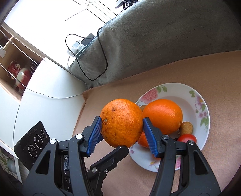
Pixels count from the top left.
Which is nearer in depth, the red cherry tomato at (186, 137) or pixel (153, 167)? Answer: Closer: the red cherry tomato at (186, 137)
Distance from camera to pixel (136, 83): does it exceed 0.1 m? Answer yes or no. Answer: Yes
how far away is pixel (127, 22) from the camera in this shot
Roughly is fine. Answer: Around 15 cm.
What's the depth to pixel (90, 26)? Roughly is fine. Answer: The camera is 66 cm from pixel (90, 26).
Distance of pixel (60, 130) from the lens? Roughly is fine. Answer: The camera is 42 cm from pixel (60, 130).
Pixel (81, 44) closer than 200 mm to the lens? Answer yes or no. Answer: No
